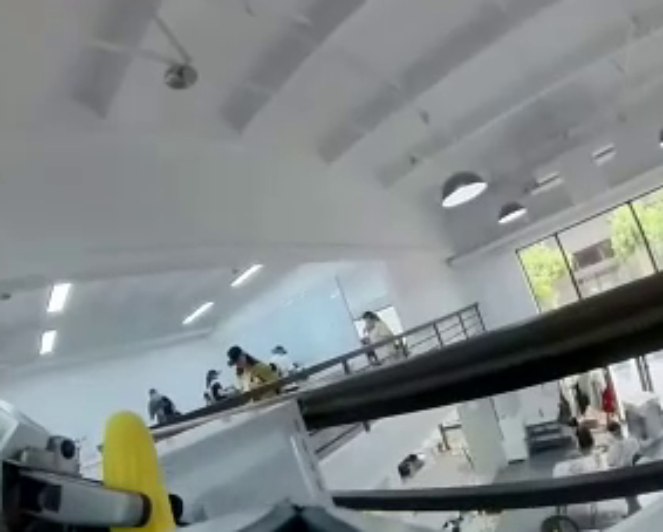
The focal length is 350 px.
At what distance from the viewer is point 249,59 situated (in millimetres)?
2929

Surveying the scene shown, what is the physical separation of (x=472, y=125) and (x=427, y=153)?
73.8 cm

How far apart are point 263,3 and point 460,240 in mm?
5403

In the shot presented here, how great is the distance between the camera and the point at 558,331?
0.342 meters

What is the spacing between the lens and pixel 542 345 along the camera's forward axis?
1.149 feet

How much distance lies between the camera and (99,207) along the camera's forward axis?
230.5 cm

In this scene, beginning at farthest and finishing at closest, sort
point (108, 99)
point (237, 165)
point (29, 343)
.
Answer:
point (29, 343) → point (237, 165) → point (108, 99)

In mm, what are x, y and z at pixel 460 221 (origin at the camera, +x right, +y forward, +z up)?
(2486, 6756, 893)

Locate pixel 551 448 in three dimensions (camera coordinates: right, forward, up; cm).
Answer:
(449.9, 592.2, -349.3)

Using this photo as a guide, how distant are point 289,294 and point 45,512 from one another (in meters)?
5.820

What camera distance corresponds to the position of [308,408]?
57.5 centimetres

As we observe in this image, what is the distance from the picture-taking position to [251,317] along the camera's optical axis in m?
6.257

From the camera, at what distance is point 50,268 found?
189.0 centimetres

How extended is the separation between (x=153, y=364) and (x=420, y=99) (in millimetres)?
6265

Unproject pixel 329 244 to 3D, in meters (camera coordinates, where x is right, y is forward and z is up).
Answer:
(-0.026, 4.097, 0.245)

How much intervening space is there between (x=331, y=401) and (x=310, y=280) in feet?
16.971

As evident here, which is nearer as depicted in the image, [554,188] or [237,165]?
[237,165]

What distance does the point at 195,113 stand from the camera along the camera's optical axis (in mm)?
3188

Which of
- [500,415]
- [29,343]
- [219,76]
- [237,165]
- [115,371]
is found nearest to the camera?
[219,76]

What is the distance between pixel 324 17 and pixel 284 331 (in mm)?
4550

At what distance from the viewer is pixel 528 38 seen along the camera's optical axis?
3.469 m

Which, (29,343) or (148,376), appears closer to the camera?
(29,343)

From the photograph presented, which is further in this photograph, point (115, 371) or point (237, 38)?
point (115, 371)
